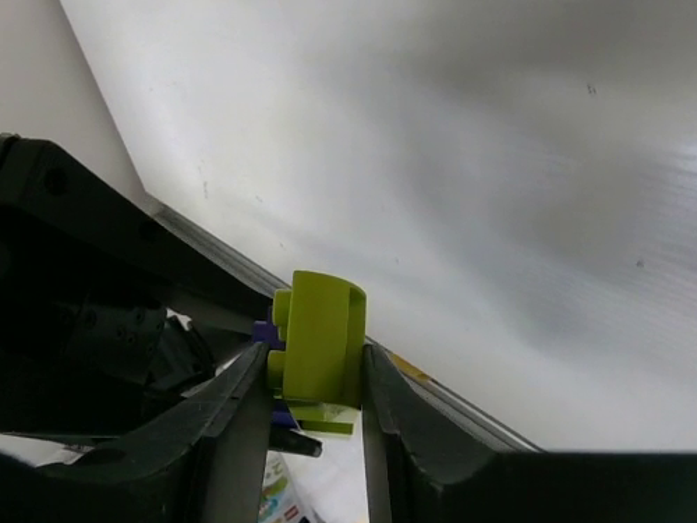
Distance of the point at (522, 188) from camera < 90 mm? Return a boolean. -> false
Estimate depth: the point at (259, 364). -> Estimated at 123 mm.
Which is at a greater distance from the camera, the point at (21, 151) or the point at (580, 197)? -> The point at (580, 197) sits farther back.
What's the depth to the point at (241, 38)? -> 339 mm, roughly.
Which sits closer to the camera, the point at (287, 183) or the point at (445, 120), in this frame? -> That's the point at (445, 120).
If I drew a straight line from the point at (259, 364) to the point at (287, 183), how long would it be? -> Around 276 mm, point to point.
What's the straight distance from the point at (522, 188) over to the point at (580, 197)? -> About 25 mm.
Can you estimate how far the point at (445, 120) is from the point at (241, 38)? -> Approximately 169 mm.
